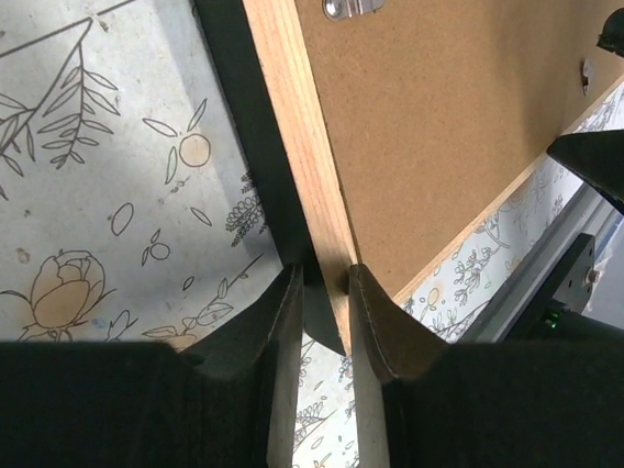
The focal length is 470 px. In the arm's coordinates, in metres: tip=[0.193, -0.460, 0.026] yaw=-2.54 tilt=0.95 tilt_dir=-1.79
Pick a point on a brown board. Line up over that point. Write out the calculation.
Brown board: at (426, 95)
Going straight down, the gripper lands at: (327, 268)
Offset right in the picture ≈ 0.041 m
Offset up in the picture ≈ 0.053 m
Picture right, in the arm's axes = (cos(yaw), sin(yaw)) = (cos(-2.54), sin(-2.54)) = (-0.824, -0.566)
Picture up, in the arm's axes = (-sin(yaw), cos(yaw)) = (0.566, -0.824)
Move = offset right · picture right + offset up · picture up = 0.041 · (-0.824, -0.566) + 0.053 · (0.566, -0.824) = (-0.004, -0.067) m
Target = tip + move = (0.193, -0.460) + (-0.004, -0.067) = (0.189, -0.527) m
Distance to move = √((-0.004)² + (-0.067)²) = 0.067 m
Lined up to begin with (within 0.02 m)? 0.067 ≥ 0.02, so no
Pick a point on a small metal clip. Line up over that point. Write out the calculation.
Small metal clip: at (353, 0)
Going straight down, the gripper lands at: (327, 268)
Offset right in the picture ≈ 0.005 m
Offset up in the picture ≈ 0.079 m
Picture right, in the arm's axes = (cos(yaw), sin(yaw)) = (cos(-2.54), sin(-2.54)) = (-0.824, -0.566)
Picture up, in the arm's axes = (-sin(yaw), cos(yaw)) = (0.566, -0.824)
Move = offset right · picture right + offset up · picture up = 0.005 · (-0.824, -0.566) + 0.079 · (0.566, -0.824) = (0.041, -0.068) m
Target = tip + move = (0.193, -0.460) + (0.041, -0.068) = (0.234, -0.528) m
Distance to move = √(0.041² + (-0.068)²) = 0.079 m
Lined up to begin with (within 0.02 m)? 0.079 ≥ 0.02, so no
